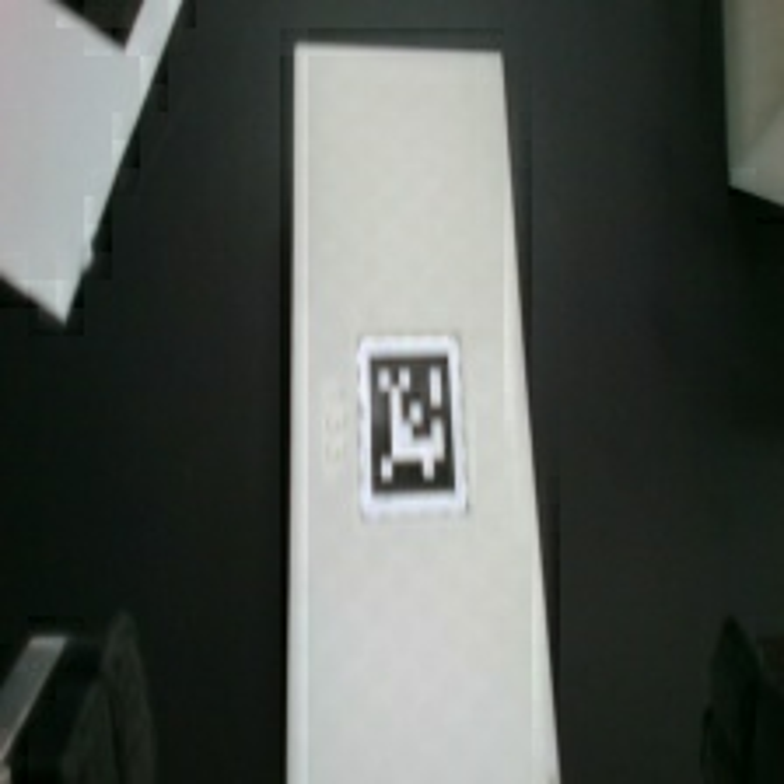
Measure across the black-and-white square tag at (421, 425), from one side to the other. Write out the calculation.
Physical span ≈ 2.4 cm
Edges: (363, 427), (461, 424)
Span in pixels = √((461 - 363)² + (427 - 424)²) = 98 px
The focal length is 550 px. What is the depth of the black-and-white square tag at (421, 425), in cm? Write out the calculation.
Depth = focal length × physical span / span in pixels = 550 × 2.4 / 98 = 13.5 cm
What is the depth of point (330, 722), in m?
0.117
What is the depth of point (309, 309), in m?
0.135
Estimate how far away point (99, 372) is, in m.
0.159
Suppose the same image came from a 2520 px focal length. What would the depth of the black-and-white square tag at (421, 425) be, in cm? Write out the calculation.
Depth = focal length × physical span / span in pixels = 2520 × 2.4 / 98 = 61.7 cm
